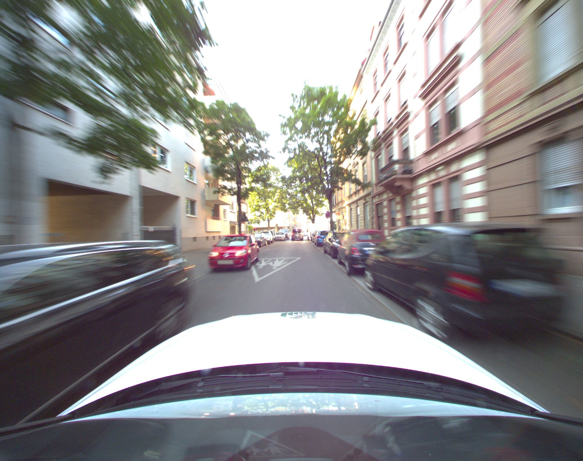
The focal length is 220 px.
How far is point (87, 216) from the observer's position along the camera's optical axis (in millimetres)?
10974

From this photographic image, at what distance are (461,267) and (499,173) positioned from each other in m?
6.74

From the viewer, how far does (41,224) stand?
7.10m

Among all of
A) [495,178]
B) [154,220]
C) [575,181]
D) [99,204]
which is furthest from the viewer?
[154,220]

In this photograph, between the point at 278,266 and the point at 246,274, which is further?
the point at 278,266

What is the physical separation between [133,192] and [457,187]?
15.1 metres

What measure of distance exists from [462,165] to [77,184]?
1496 cm

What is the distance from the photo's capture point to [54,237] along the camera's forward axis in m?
7.72

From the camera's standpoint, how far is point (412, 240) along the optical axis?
12.5 ft

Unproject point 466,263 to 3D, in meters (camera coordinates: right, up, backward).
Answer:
(2.08, -0.42, -2.65)

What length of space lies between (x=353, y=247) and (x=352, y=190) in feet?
64.6

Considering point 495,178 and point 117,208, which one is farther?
point 117,208

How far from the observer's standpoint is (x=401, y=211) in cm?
1375

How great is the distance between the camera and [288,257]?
12.4 meters

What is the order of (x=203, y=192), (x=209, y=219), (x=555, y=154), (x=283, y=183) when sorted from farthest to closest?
(x=209, y=219) > (x=203, y=192) > (x=283, y=183) > (x=555, y=154)

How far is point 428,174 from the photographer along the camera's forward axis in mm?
10655

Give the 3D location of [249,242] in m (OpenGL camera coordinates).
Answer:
(-2.23, -0.62, -10.49)

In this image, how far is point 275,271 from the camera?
824 cm

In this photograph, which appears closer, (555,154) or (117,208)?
(555,154)

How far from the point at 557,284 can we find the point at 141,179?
15.0 meters

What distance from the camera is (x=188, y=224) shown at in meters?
16.7

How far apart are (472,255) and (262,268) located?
7312mm

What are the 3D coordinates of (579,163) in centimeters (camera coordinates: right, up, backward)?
(658, 150, -506)
